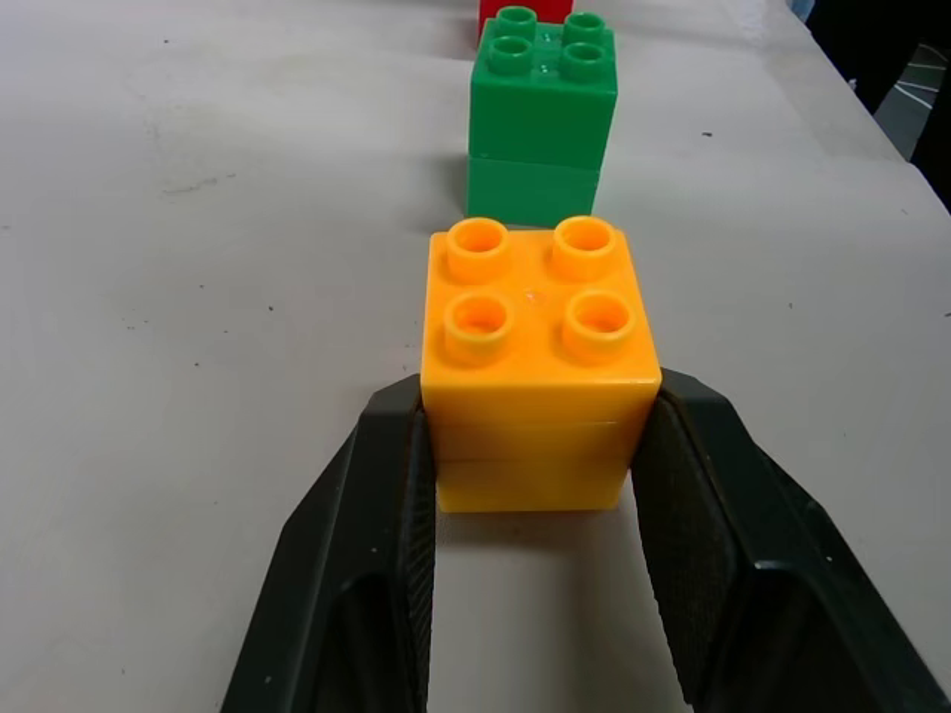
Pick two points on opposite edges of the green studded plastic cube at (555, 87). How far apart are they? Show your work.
Physical size: about 3.1 cm
Edges: (471, 79), (616, 93)
Apparent size = sqrt((616 - 471)^2 + (93 - 79)^2) = 146 px
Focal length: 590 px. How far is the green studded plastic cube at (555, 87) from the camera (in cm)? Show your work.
Distance = focal length * physical size / apparent size = 590 * 3.1 / 146 = 12.5 cm
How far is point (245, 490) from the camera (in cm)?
10.3
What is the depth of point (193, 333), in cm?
12.7
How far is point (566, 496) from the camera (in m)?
0.099
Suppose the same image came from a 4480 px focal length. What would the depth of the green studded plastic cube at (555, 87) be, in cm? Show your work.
Distance = focal length * physical size / apparent size = 4480 * 3.1 / 146 = 95.1 cm
